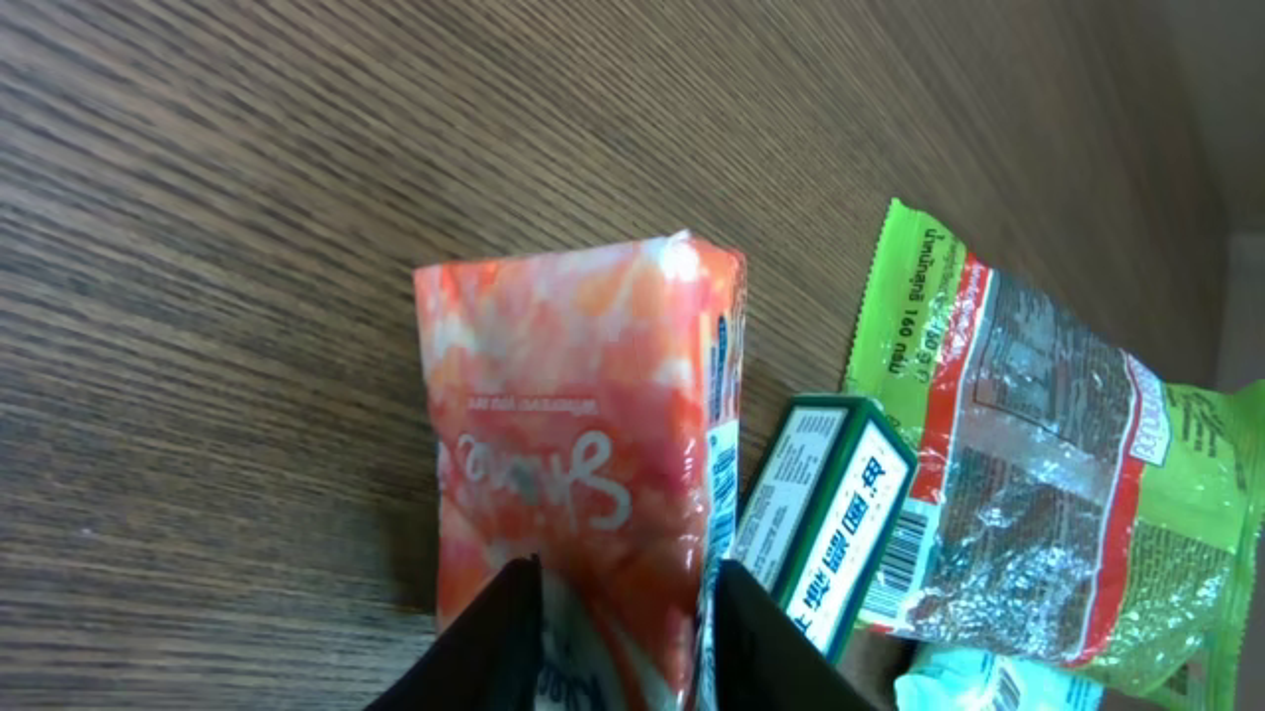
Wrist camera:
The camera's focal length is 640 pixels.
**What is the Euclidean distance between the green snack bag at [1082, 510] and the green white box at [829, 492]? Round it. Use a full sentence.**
The distance of the green snack bag at [1082, 510] from the green white box at [829, 492] is about 11 cm.

